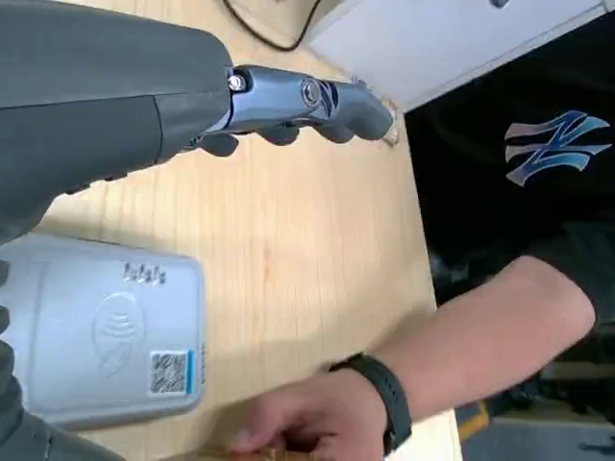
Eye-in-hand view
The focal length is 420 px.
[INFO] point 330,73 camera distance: 496mm
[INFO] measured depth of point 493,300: 395mm
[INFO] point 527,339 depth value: 375mm
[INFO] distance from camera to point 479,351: 360mm
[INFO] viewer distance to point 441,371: 346mm
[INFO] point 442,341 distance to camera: 361mm
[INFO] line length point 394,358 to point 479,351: 76mm
